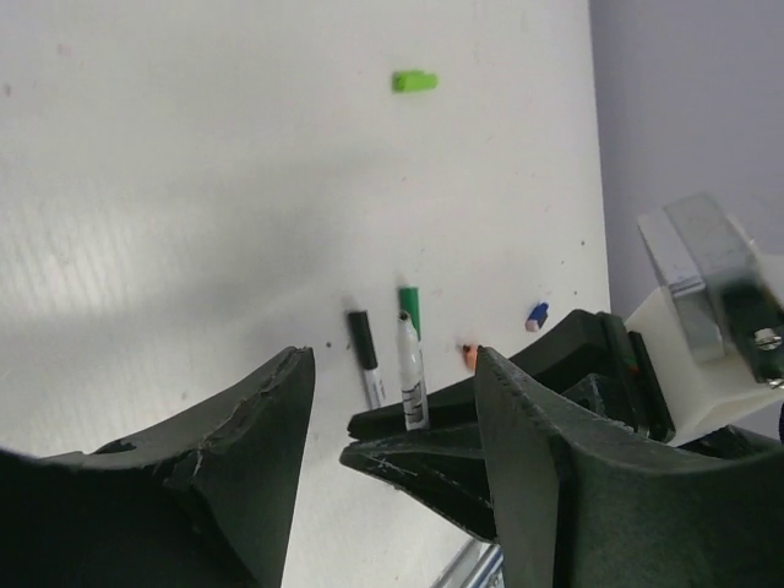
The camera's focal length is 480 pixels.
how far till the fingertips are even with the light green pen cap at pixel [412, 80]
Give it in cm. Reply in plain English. Along the gripper's pointing direction, the light green pen cap at pixel [412, 80] lies ahead of the fingertips by 25.2 centimeters.
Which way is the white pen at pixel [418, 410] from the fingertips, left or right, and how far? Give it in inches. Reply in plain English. Measured left/right from the fingertips, the white pen at pixel [418, 410] sits 0.4 inches to the right.
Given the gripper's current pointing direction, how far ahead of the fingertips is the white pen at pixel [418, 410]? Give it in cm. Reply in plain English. Ignoring sideways offset, the white pen at pixel [418, 410] is ahead of the fingertips along the gripper's pointing direction by 1.3 centimeters.
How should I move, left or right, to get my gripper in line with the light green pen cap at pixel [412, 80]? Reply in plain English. The lateral correction needed for the light green pen cap at pixel [412, 80] is to the right.
